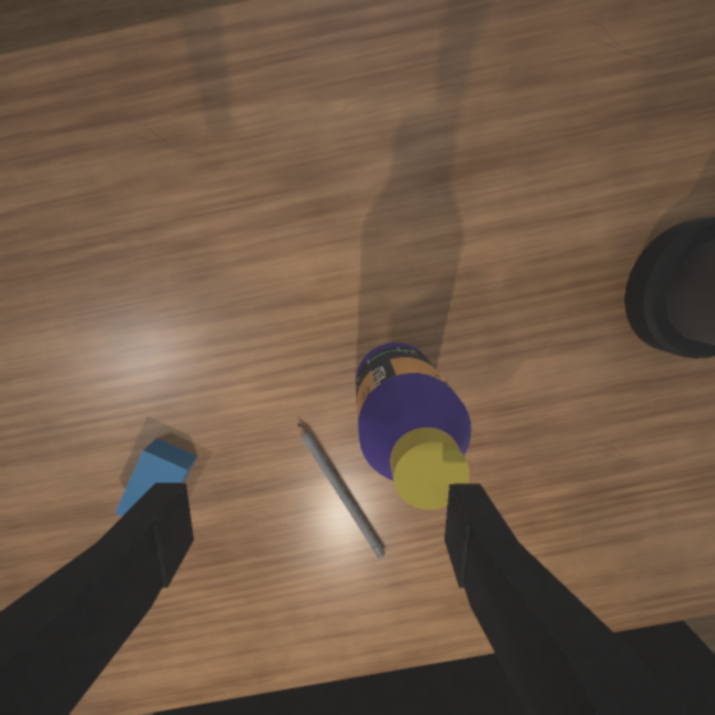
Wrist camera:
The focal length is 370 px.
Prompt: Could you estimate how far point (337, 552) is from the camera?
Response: Roughly 11.8 inches.

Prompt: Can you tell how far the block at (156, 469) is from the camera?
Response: Roughly 10.1 inches.

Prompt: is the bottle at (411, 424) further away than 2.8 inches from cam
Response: Yes.

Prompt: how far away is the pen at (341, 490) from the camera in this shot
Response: Roughly 10.9 inches.

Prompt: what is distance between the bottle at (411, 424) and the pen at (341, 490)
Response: Roughly 5.6 inches.

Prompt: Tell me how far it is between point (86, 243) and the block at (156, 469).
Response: Roughly 6.1 inches.

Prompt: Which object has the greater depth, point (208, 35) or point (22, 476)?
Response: Point (22, 476).

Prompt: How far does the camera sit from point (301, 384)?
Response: Roughly 10.3 inches.

